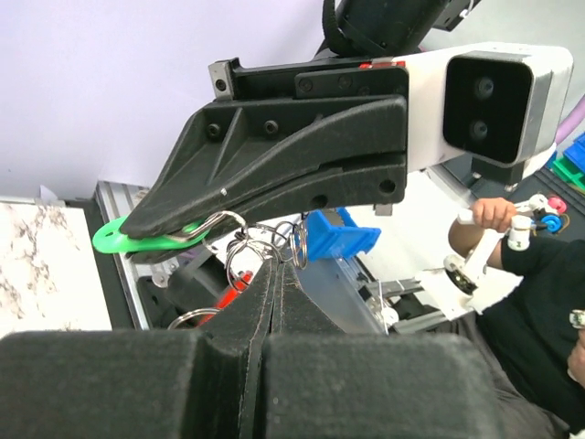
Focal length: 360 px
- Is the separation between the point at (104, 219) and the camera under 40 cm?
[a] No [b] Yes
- a
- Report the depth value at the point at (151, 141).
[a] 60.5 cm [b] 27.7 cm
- a
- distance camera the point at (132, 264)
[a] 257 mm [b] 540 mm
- b
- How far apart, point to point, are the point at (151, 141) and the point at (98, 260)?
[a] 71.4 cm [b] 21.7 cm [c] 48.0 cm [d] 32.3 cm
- b
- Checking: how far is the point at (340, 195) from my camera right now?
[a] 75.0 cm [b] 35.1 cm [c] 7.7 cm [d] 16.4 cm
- d
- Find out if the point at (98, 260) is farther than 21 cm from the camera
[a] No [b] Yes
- b
